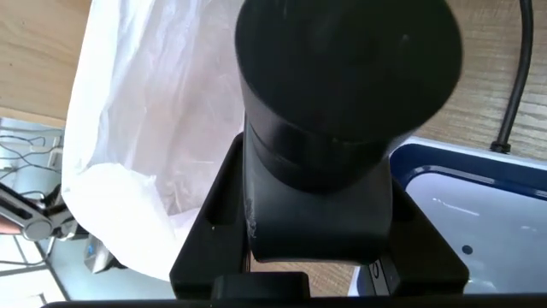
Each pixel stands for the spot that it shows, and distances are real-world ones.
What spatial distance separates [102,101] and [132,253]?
0.149m

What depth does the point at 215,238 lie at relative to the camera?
7.8cm

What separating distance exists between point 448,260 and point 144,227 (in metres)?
0.206

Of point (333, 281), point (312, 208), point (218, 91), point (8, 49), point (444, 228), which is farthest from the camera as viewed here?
point (8, 49)

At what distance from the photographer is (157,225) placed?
21.1 cm

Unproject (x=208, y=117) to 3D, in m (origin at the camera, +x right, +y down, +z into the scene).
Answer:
(-0.082, -0.045, 0.352)

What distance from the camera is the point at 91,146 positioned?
27.9cm

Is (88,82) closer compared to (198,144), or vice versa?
(88,82)

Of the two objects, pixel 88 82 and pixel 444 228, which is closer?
pixel 444 228

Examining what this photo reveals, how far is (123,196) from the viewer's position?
0.232 meters

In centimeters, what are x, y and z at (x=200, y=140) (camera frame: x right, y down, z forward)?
(-9.2, -1.6, 35.2)

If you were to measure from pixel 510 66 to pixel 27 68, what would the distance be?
724mm

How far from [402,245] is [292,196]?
36mm

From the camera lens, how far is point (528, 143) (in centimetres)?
15.6

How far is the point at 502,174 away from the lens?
0.422 feet

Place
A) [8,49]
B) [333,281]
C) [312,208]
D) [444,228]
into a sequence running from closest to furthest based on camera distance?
[312,208] < [444,228] < [333,281] < [8,49]

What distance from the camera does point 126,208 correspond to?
0.228 meters

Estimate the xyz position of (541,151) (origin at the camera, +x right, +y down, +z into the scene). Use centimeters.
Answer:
(15.0, -0.1, 15.3)

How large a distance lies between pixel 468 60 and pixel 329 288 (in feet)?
0.627

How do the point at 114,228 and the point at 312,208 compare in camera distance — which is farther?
the point at 114,228

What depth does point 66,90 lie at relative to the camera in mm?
582

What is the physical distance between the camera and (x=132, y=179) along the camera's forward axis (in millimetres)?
235

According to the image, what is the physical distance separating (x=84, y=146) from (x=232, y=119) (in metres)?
0.159
